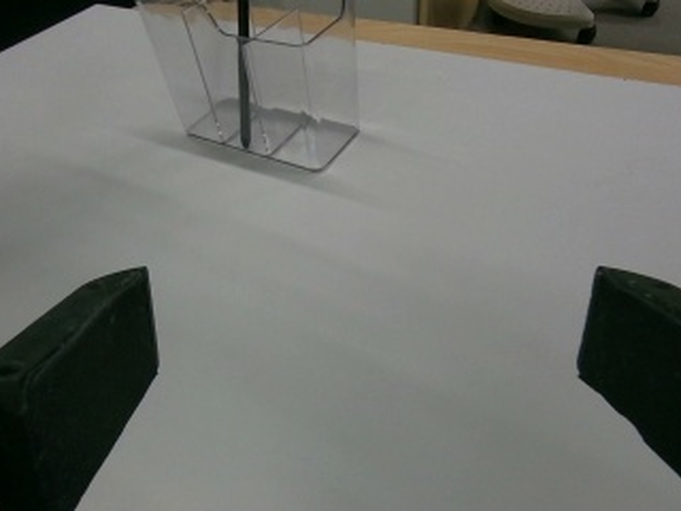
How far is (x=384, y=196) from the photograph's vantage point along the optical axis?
0.287 meters

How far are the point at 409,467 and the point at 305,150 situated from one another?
0.197 m

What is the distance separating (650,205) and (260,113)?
0.773ft

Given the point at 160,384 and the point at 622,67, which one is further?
the point at 622,67

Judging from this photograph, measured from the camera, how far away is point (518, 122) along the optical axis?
1.082ft

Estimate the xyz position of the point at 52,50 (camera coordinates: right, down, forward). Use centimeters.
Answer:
(-31.6, -22.6, 49.3)

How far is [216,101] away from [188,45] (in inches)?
1.47

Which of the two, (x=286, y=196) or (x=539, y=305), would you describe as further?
(x=286, y=196)

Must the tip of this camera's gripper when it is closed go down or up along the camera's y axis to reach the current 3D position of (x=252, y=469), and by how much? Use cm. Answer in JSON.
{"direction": "down", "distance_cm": 7.9}

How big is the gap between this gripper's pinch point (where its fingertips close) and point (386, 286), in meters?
0.130

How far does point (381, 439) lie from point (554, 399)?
74 millimetres

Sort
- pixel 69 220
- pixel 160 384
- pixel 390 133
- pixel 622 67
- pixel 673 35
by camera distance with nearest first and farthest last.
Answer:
pixel 160 384, pixel 69 220, pixel 390 133, pixel 622 67, pixel 673 35

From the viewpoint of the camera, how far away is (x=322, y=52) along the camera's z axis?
0.847 ft

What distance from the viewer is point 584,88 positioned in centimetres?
35.2

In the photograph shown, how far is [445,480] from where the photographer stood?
0.577ft

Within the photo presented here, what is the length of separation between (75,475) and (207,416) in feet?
0.467

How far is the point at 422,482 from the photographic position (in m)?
0.176

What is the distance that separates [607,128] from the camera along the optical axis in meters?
0.316

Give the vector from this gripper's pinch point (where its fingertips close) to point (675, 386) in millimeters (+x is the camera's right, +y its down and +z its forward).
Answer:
(48, 14, -39)

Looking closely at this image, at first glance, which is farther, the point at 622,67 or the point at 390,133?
the point at 622,67

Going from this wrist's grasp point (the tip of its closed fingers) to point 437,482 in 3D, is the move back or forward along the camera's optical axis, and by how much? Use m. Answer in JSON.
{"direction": "forward", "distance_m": 0.063}

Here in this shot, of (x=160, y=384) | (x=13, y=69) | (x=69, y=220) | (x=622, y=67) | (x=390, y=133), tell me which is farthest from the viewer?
(x=13, y=69)

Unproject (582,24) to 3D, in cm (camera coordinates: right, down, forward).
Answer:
(83.6, -80.1, 162.0)

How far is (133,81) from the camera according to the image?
16.68 inches

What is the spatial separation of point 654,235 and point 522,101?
146mm

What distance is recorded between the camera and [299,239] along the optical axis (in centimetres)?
26.8

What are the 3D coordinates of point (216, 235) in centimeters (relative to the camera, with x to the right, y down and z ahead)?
(-7.5, -1.2, 27.7)
